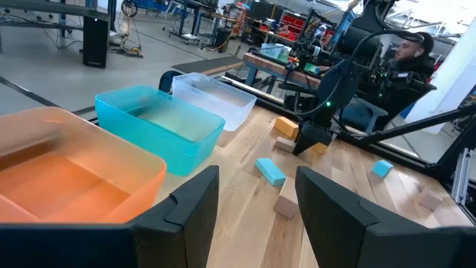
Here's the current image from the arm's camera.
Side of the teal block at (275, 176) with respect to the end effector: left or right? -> Right
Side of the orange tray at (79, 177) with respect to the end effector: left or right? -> Left
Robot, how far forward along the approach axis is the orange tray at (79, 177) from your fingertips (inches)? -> 6.7 in
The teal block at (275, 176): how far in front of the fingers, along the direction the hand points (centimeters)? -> 27.6 cm
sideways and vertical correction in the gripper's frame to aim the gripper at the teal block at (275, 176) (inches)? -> Right: 2.0 in / down: 6.0 in
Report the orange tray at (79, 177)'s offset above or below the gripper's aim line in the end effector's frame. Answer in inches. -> Down: 3.8 in
